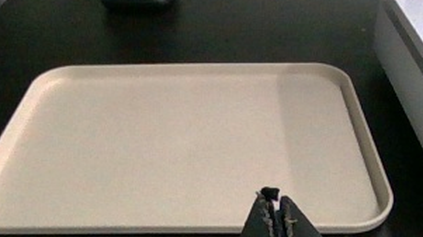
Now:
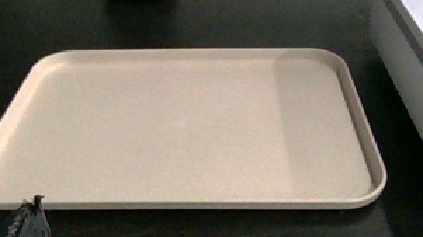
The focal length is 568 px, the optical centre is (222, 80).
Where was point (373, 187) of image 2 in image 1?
[379, 210]
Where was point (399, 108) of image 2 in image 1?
[405, 125]
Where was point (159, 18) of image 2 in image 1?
[160, 31]
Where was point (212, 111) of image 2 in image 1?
[214, 129]
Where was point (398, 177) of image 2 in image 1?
[405, 199]
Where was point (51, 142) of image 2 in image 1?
[50, 161]
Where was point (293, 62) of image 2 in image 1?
[296, 77]
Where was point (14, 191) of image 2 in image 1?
[12, 214]
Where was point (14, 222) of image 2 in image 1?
on the gripper
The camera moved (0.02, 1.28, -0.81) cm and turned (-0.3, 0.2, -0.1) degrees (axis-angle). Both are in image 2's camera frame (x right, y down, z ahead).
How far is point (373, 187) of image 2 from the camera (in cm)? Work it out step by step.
Same point in image 1: (379, 210)
Lens distortion: small
Corrected for the turn = (379, 210) rotated by (0.3, -0.2, 0.1) degrees = (376, 207)
Parallax in y = 207 − 187 = 20 px
Pixels from centre = 207 − 80 = 127 px
Depth = (focal length × move down − pixels from centre × move ahead) ÷ parallax = (568 × 1.28 − 127 × (-0.81)) ÷ 20 = (727.04 − (-102.87)) ÷ 20 = 829.91 ÷ 20 = 41.5 cm
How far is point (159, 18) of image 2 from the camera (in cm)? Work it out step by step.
Same point in image 1: (160, 31)
Lens distortion: small
Corrected for the turn = (160, 31) rotated by (0.3, -0.2, 0.1) degrees = (158, 28)
Parallax in y = 28 − 18 = 10 px
Pixels from centre = 28 − 80 = -52 px
Depth = (focal length × move down − pixels from centre × move ahead) ÷ parallax = (568 × 1.28 − (-52) × (-0.81)) ÷ 10 = (727.04 − 42.12) ÷ 10 = 684.92 ÷ 10 = 68.5 cm
